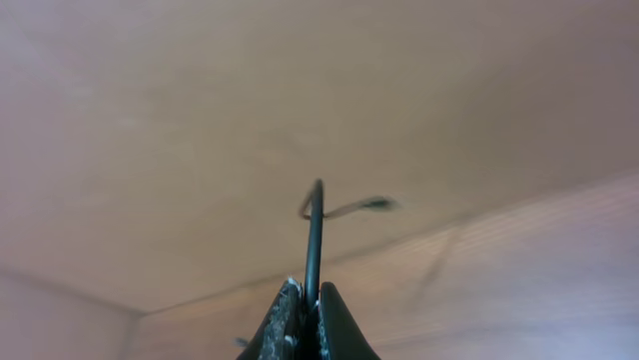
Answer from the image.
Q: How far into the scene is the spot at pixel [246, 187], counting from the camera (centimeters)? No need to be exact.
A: Approx. 48 cm
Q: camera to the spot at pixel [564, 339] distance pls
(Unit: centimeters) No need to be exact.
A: Approx. 37 cm
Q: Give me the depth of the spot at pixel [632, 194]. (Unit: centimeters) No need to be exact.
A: Approx. 40 cm
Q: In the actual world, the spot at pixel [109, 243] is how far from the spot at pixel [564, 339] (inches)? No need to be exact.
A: Approx. 29 in
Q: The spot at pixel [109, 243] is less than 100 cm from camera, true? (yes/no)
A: Yes
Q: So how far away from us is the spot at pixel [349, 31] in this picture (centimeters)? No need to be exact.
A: Approx. 30 cm
